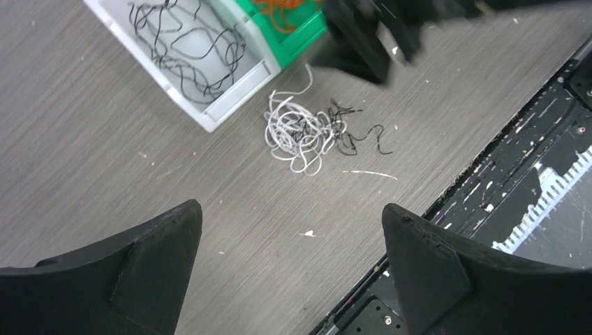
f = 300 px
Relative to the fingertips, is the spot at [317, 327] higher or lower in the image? lower
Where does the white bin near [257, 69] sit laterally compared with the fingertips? left 43 millimetres
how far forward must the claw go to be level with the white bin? 240 millimetres
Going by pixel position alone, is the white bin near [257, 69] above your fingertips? yes
